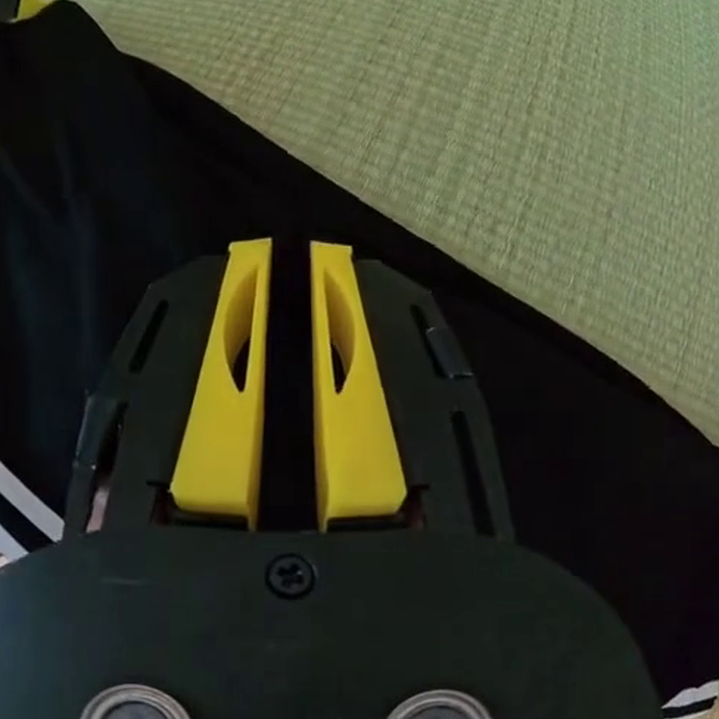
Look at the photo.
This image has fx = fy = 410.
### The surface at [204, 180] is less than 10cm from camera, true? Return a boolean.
false

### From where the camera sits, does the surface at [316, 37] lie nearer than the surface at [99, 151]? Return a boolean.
false

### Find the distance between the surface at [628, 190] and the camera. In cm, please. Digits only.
26.3

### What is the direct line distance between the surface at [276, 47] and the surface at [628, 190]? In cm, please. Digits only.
29.7

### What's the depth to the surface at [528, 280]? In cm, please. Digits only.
26.4

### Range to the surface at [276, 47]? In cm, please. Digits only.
25.4

